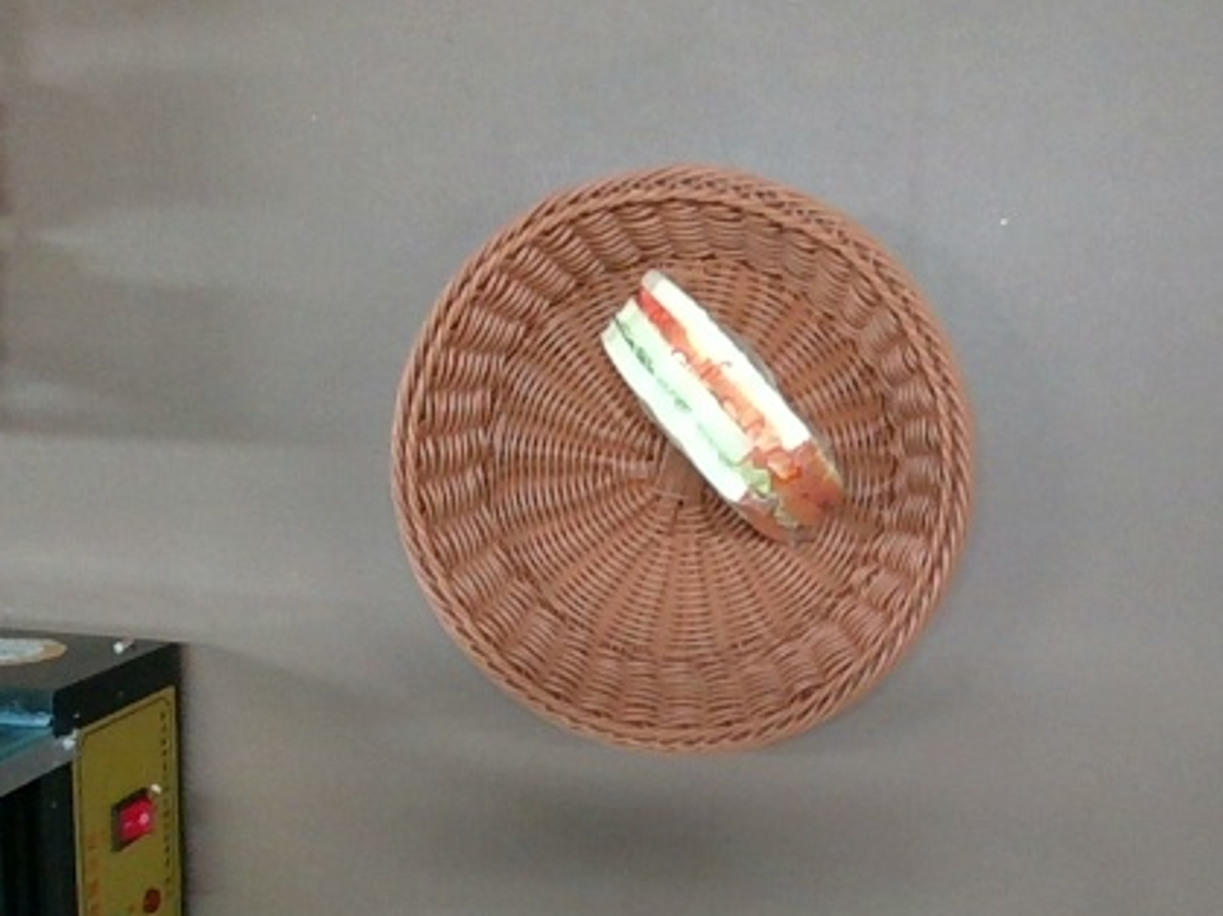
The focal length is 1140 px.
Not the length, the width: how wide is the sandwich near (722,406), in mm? 52 mm
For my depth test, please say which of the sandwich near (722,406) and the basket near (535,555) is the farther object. the basket
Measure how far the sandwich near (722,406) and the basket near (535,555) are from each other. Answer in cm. 16 cm
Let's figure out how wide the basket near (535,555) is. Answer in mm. 296 mm
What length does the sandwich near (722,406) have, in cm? 15 cm
